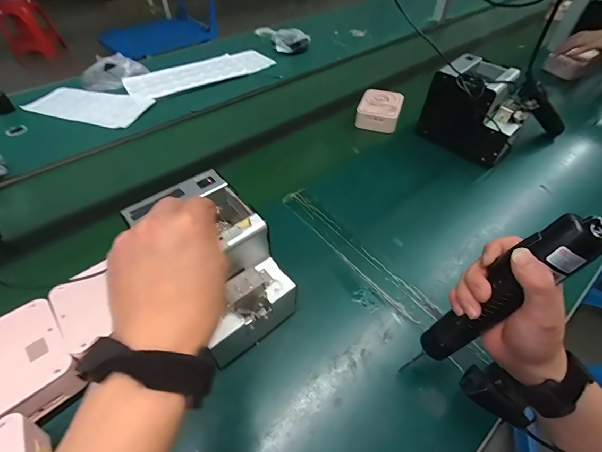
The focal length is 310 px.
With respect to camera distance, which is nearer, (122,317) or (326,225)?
(122,317)

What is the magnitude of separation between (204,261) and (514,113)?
677 mm

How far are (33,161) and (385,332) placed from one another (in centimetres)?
82.0

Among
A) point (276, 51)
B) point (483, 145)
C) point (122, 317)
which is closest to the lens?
point (122, 317)

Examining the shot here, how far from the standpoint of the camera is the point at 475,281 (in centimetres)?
29.7

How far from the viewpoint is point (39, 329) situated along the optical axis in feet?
1.223

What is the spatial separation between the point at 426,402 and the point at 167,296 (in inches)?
13.37

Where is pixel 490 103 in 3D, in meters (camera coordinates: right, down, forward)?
(0.355, -0.230, 0.589)

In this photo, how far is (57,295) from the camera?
40.4 centimetres

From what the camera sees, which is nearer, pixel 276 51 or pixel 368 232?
pixel 368 232

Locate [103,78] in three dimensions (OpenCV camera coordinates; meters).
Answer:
(-0.573, -0.426, 0.910)

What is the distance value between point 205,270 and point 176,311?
31 mm

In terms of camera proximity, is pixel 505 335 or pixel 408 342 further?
pixel 408 342

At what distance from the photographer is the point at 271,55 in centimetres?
104.4

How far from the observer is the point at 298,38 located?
103.8cm

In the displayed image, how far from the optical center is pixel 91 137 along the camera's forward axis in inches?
29.44

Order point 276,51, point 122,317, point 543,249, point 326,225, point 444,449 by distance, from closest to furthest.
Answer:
1. point 122,317
2. point 543,249
3. point 444,449
4. point 326,225
5. point 276,51

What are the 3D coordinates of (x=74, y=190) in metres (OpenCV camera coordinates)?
(-0.528, -0.083, 0.731)

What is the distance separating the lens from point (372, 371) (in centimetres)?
40.1

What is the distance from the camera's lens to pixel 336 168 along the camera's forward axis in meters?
0.725

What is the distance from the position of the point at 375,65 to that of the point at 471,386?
144.3 cm

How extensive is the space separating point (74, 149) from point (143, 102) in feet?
0.667

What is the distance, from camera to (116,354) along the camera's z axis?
0.597 feet
